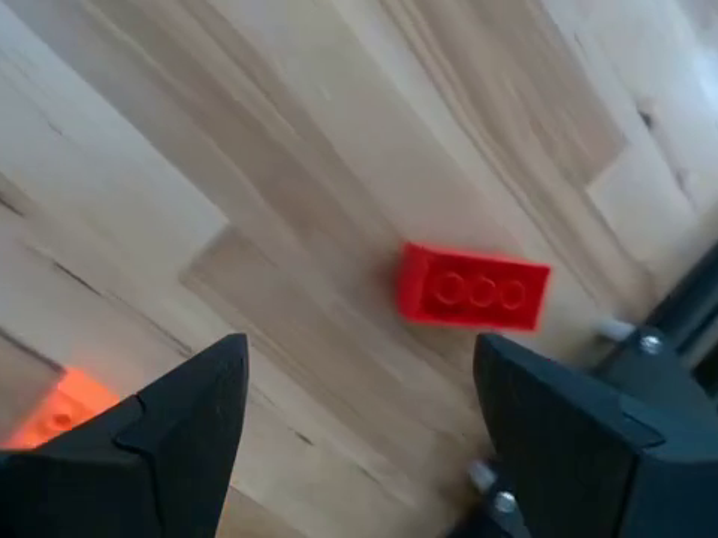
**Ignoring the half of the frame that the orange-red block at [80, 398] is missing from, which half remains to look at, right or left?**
Left

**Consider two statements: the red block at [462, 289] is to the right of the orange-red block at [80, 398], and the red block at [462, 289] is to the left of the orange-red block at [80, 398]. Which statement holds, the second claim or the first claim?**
The first claim

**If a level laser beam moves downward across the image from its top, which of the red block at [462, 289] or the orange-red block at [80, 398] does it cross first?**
The red block

